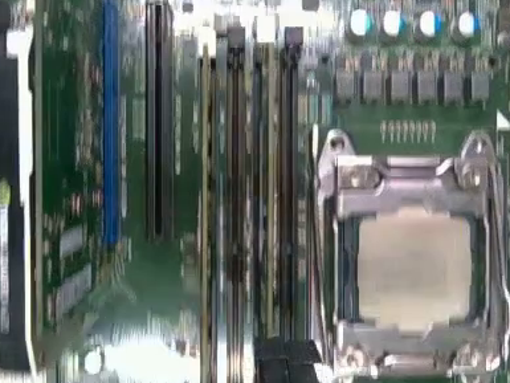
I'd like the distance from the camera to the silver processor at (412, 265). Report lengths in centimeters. 19.7
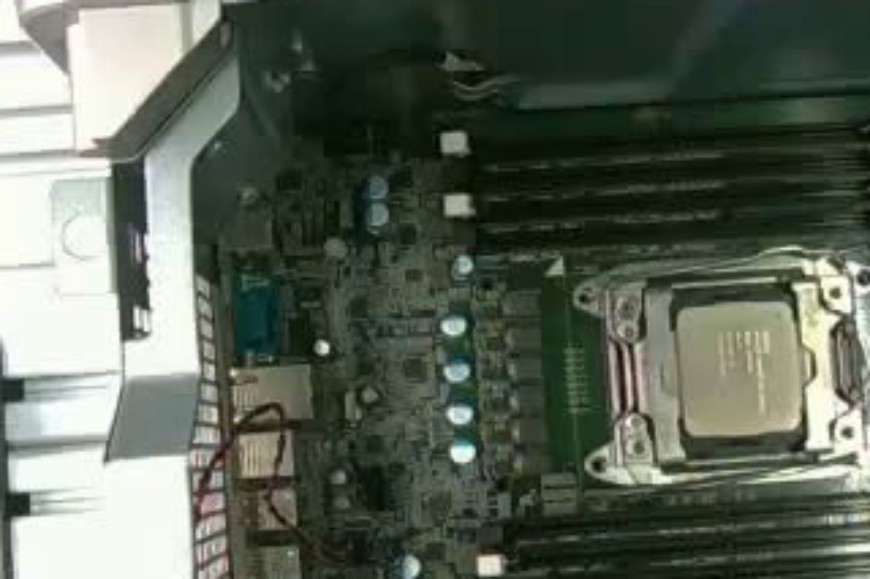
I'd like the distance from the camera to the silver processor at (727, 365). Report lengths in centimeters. 35.2
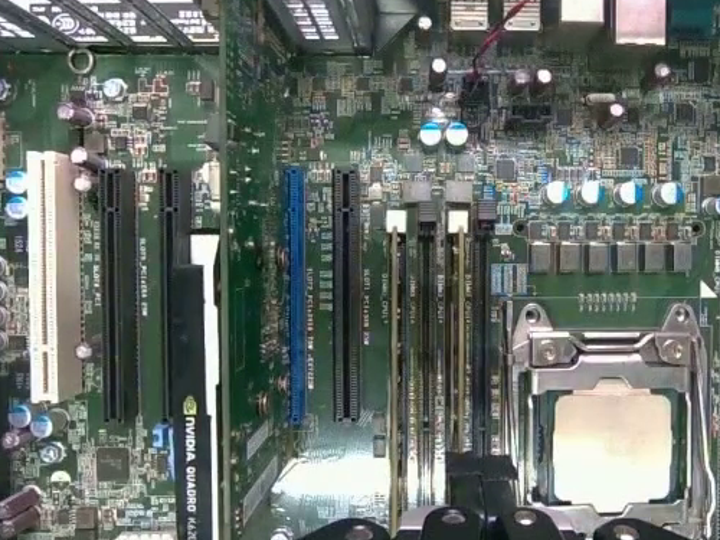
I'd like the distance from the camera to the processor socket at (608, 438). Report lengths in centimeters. 20.5
